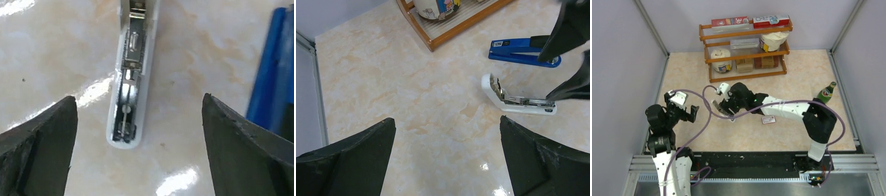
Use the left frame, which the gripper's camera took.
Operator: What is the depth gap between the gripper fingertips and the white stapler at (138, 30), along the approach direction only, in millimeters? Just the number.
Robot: 75
